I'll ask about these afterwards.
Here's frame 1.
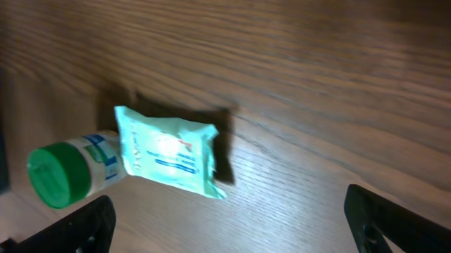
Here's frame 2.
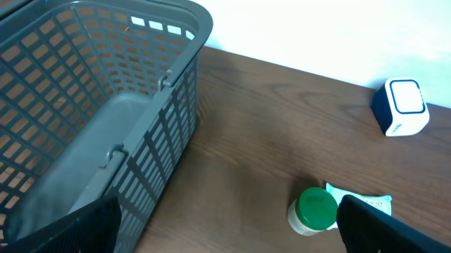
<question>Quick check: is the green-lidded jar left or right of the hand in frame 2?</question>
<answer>Right.</answer>
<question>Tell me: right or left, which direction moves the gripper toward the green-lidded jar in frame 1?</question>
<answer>Left.</answer>
